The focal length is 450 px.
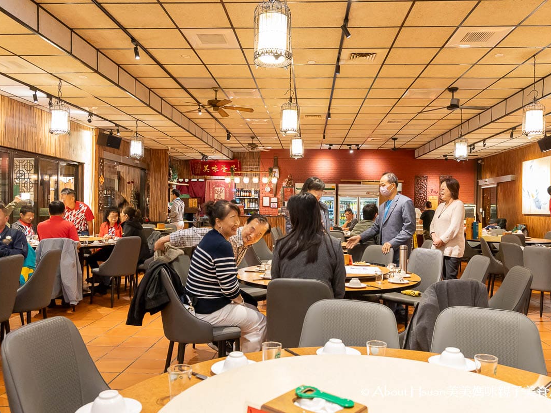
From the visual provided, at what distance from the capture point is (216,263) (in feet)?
9.98

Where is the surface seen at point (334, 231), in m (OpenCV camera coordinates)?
(1.09, 0.46, 8.15)

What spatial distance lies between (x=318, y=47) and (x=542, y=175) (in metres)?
8.23

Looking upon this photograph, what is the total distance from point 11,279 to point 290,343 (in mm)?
2399

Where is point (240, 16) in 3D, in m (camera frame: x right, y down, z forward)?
(-0.38, -2.08, 4.90)

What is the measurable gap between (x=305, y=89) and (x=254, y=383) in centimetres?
685

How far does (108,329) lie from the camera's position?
203 inches

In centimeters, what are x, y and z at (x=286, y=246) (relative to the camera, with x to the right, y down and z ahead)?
(8, 28, 310)

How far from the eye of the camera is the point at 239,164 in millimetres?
16030

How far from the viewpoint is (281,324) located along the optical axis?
2.80 m

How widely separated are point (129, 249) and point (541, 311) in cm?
555

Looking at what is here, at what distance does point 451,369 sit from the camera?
1.48 m

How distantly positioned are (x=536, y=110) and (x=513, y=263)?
208 cm

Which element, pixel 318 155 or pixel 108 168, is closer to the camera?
pixel 108 168

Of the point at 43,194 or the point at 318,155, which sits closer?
the point at 43,194

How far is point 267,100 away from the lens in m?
8.59

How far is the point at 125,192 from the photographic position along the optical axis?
12.5 m

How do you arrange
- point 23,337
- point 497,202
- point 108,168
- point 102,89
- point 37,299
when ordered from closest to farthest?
point 23,337 → point 37,299 → point 102,89 → point 108,168 → point 497,202

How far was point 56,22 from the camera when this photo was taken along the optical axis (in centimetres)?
512

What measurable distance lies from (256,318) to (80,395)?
1.60m

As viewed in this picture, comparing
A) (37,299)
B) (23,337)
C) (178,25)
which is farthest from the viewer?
(178,25)

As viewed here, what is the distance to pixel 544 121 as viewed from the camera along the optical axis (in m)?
5.96

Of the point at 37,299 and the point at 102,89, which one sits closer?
the point at 37,299
